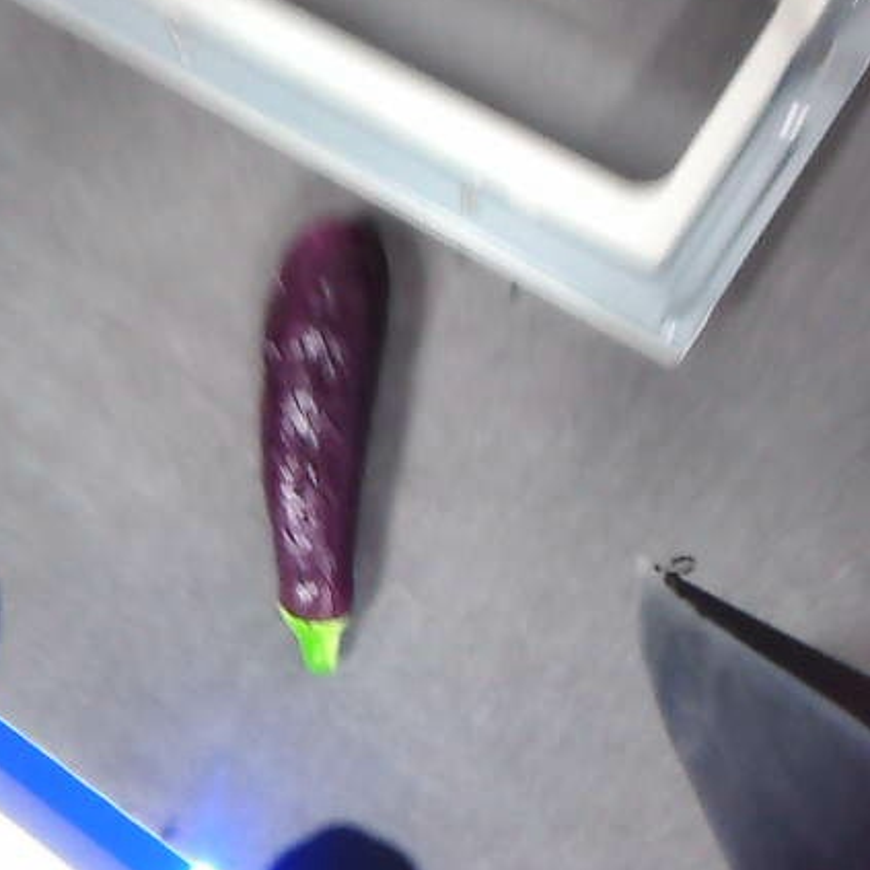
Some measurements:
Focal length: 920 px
- The eggplant length, in cm? Answer in JSON.
- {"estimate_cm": 14.9}
- Is the width of the eggplant above 2 centimeters? Answer in JSON.
- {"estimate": true}
- Guess how far the eggplant is from the lens. I need it in cm. Answer in JSON.
- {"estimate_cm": 32.0}
